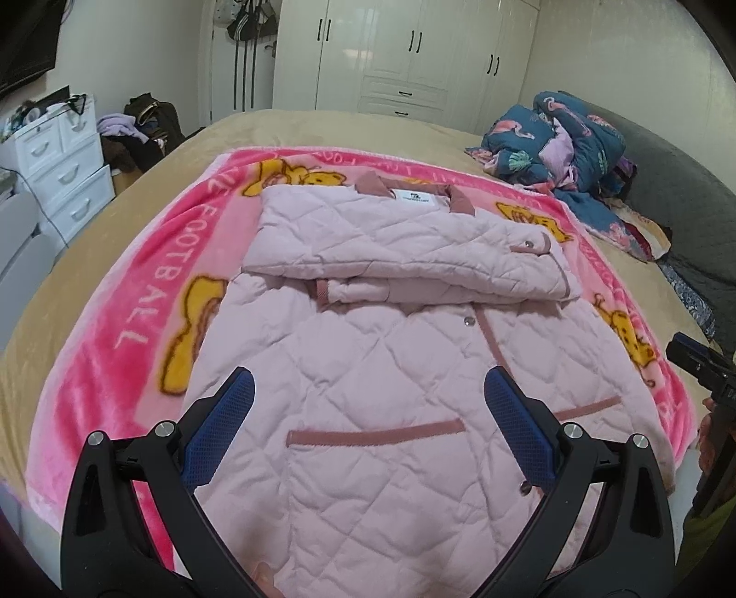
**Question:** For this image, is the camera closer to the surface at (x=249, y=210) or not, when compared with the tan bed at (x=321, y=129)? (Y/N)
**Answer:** Y

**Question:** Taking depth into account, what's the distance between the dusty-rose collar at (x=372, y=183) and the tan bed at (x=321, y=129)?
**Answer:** 0.753 m

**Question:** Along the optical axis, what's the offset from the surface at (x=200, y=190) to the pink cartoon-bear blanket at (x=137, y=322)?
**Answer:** -0.197 m

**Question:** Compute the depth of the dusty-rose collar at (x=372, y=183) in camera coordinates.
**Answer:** 0.499 m

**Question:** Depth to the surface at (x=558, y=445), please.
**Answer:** 0.060 m

